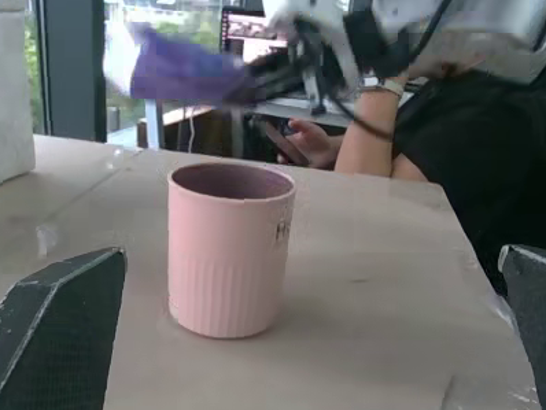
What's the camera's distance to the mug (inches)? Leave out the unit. 12.4
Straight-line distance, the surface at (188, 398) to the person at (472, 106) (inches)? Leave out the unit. 27.7
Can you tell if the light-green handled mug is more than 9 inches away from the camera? No light-green handled mug visible
